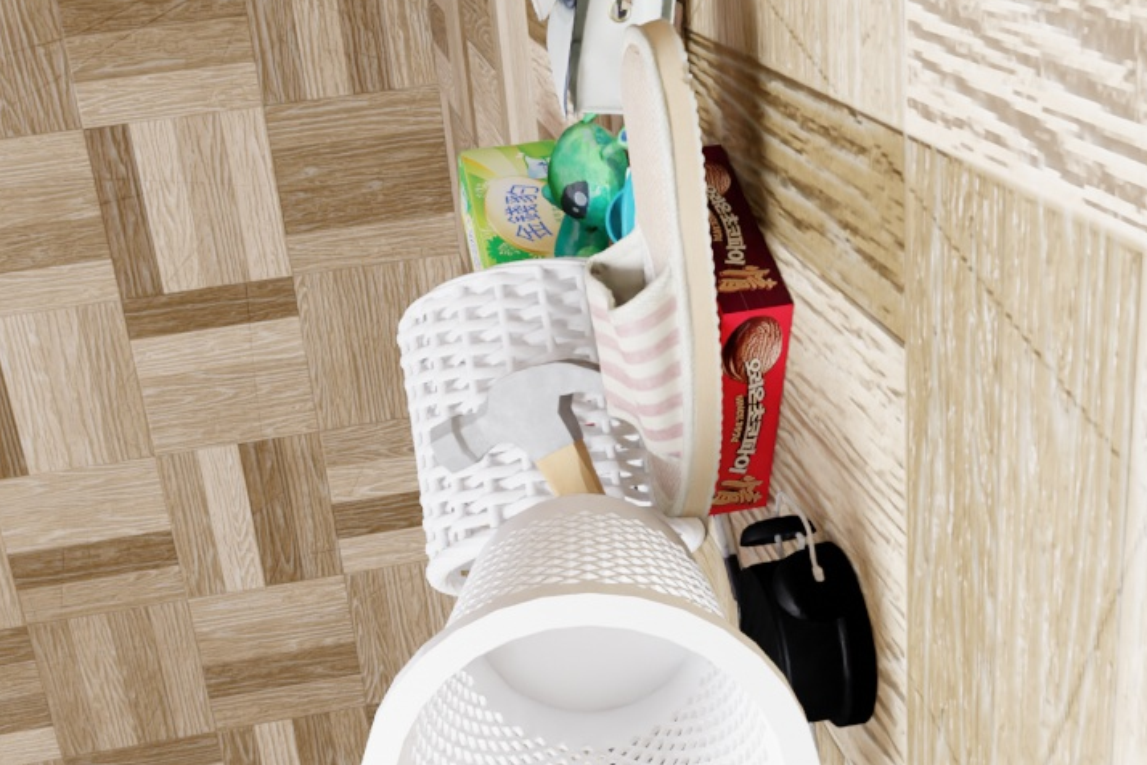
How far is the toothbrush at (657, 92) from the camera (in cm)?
91.5
